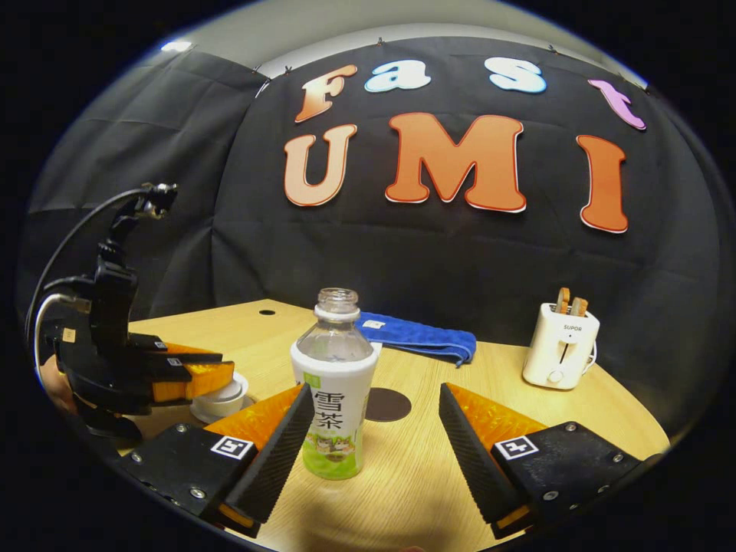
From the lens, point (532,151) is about 0.355 m away.
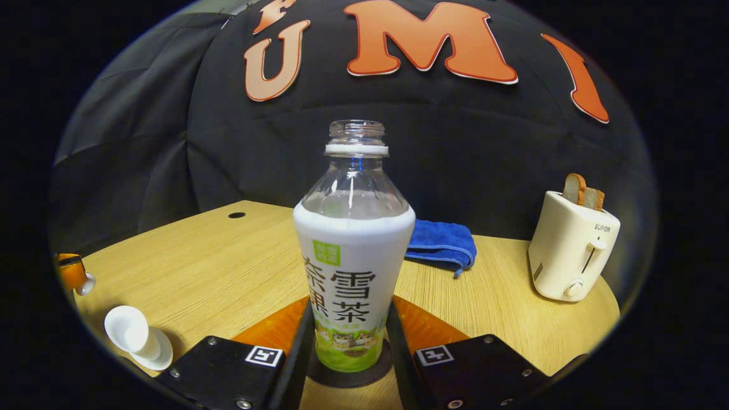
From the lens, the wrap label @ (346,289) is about 0.073 m away.
